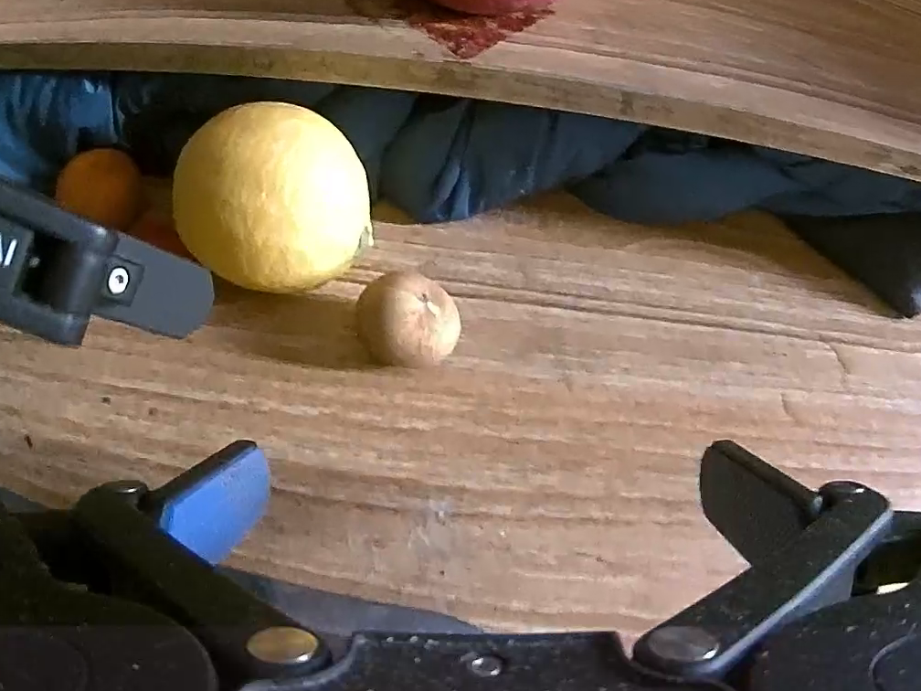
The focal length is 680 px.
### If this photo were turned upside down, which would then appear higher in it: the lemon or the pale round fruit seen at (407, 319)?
the pale round fruit

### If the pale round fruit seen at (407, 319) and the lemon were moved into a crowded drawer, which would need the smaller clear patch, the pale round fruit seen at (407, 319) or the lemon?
the pale round fruit

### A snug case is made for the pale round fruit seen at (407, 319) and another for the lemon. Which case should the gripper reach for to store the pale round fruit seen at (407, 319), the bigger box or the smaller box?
the smaller box

